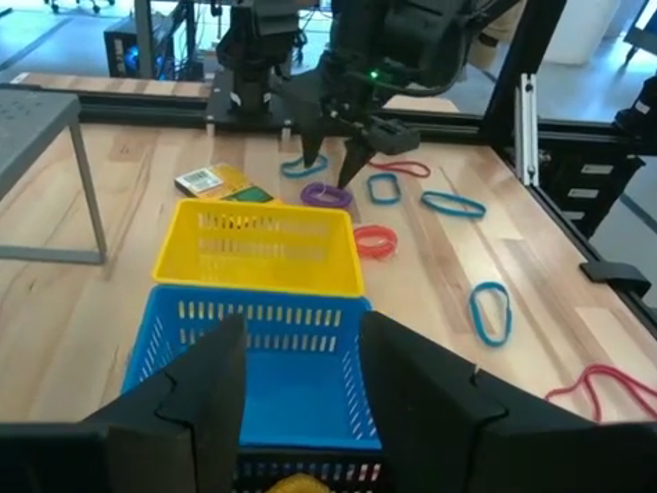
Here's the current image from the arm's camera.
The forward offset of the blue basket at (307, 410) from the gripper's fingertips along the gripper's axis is 0.16 m.
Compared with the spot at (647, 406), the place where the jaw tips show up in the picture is higher.
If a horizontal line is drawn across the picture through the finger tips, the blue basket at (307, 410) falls below it.
